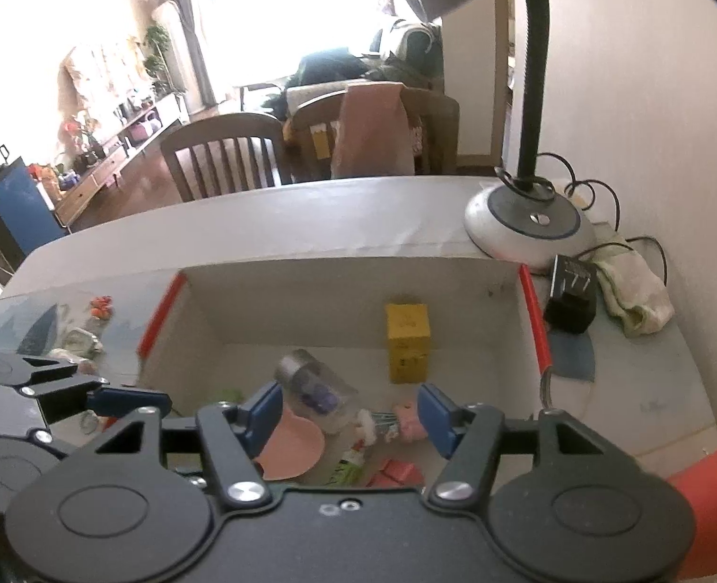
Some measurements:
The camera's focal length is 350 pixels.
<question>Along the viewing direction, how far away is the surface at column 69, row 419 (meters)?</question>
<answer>0.285 m</answer>
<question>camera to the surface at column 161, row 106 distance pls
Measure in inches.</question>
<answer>123.7 in</answer>
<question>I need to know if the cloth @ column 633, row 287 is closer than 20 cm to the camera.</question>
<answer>no</answer>
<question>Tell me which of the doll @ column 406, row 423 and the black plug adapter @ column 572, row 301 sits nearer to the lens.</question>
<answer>the doll</answer>
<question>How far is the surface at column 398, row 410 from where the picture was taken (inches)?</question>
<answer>9.4 in</answer>
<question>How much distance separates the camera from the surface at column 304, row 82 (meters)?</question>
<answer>1.719 m</answer>
